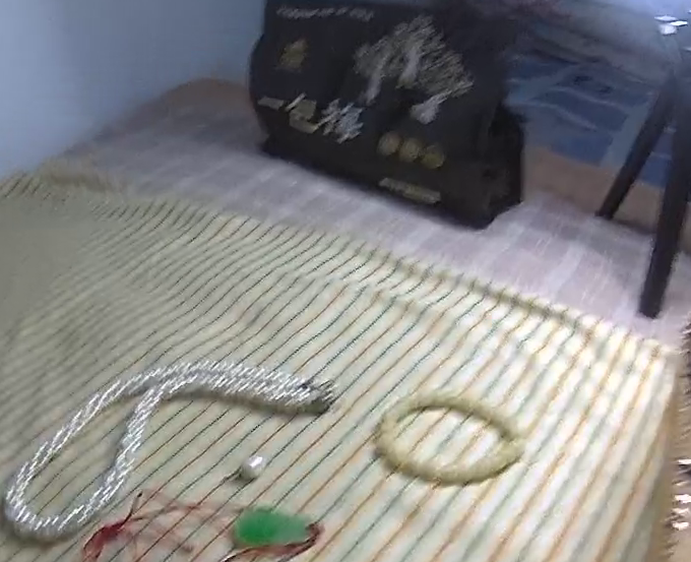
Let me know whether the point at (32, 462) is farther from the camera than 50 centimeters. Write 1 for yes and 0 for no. 0
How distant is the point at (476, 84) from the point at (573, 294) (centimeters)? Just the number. 15.5
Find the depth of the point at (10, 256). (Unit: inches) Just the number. 16.4
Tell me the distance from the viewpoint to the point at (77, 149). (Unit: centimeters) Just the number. 59.7
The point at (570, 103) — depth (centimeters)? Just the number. 79.4
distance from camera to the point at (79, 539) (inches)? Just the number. 8.8
